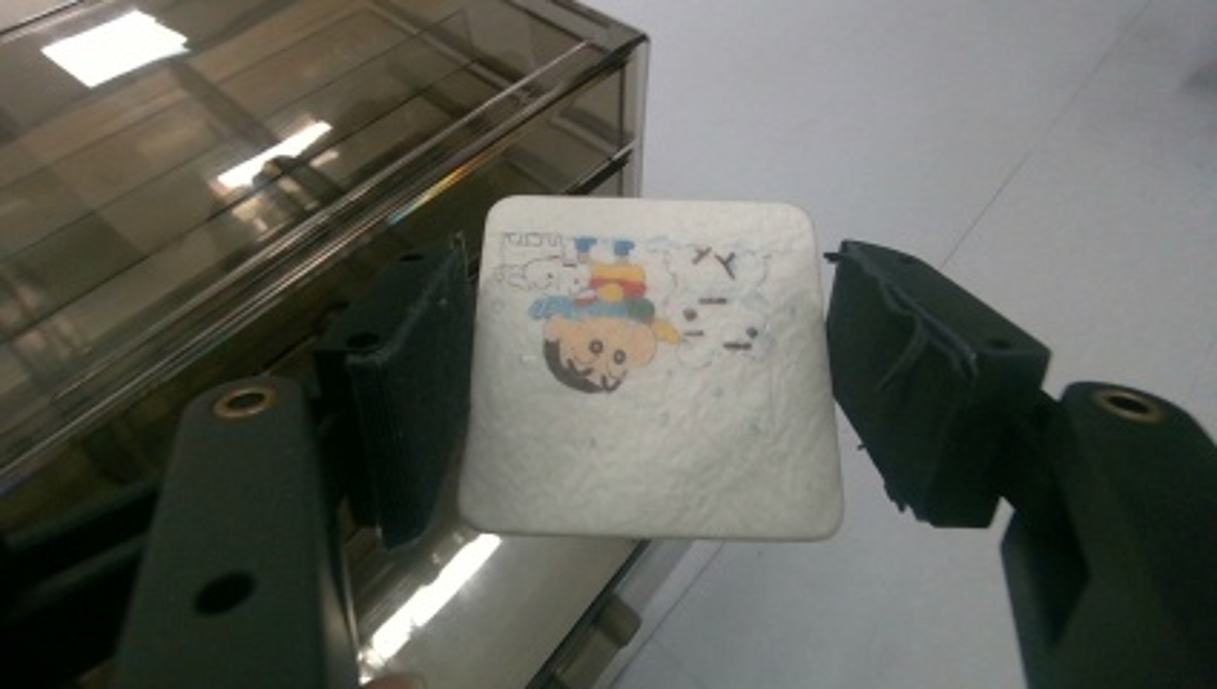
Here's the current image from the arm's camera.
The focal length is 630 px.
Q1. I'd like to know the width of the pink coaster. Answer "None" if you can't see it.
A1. None

